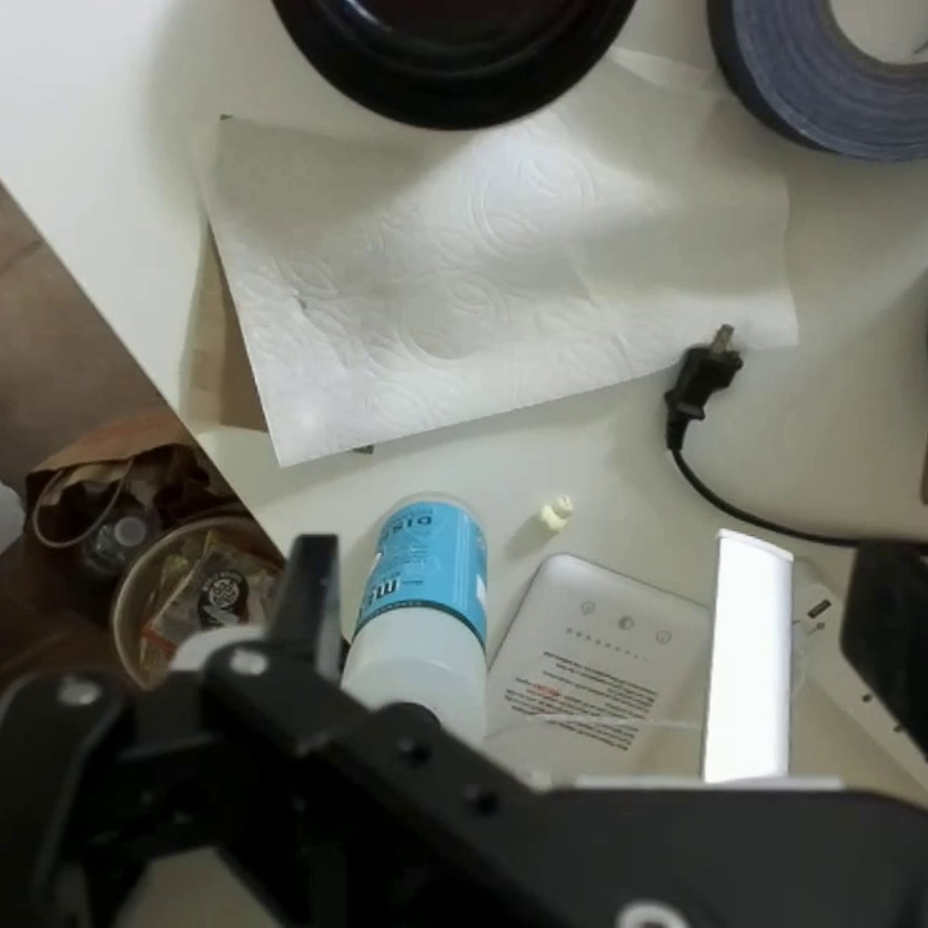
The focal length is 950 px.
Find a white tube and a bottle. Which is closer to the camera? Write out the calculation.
White tube: at (752, 657), depth ≈ 37.1 cm
Bottle: at (424, 579), depth ≈ 43.5 cm
Comparison: 37.1 < 43.5
Answer: white tube
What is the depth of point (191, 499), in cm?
93.3
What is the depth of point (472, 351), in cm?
50.0
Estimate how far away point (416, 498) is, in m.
0.53
